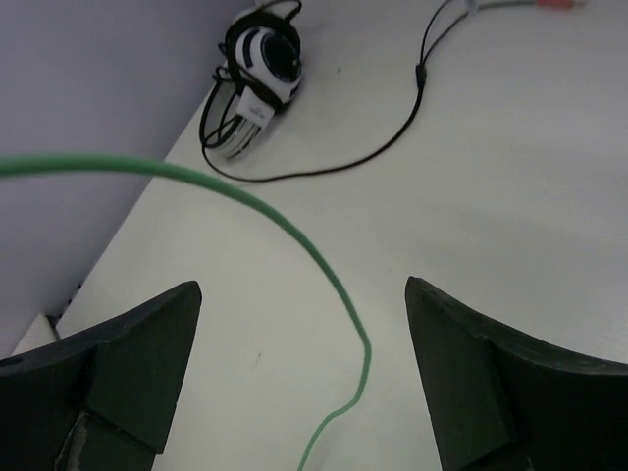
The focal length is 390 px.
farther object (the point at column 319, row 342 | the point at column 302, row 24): the point at column 302, row 24
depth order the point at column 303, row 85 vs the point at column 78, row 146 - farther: the point at column 78, row 146
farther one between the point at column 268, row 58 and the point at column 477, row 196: the point at column 268, row 58
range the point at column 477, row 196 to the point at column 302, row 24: 17.8 inches
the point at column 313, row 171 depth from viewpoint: 17.3 inches
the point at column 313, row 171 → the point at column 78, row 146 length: 18.1 inches
